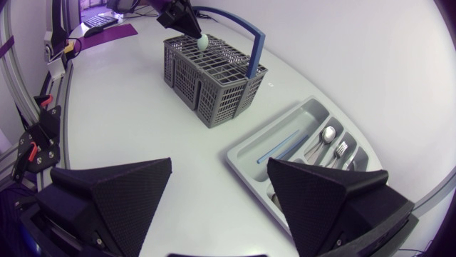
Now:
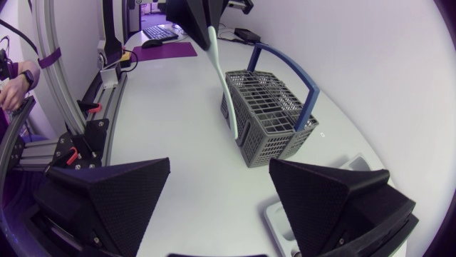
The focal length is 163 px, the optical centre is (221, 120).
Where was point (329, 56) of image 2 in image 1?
[269, 17]
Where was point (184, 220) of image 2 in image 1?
hidden
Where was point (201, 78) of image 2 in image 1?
[143, 52]
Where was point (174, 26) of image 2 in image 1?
[113, 12]
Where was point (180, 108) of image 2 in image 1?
[126, 82]
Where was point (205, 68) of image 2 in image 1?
[146, 44]
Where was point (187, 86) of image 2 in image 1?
[131, 62]
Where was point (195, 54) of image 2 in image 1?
[136, 33]
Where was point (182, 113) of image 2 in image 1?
[129, 86]
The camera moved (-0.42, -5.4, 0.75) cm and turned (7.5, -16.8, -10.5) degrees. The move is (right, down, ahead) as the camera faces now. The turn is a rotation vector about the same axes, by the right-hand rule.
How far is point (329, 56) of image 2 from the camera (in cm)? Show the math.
In image 1: (269, 17)
Lens distortion: too large to triangulate
Depth by eye ≈ 62.1 cm
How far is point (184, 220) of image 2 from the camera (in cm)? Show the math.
In image 1: hidden, so can't triangulate
Depth by eye ≈ 24.6 cm
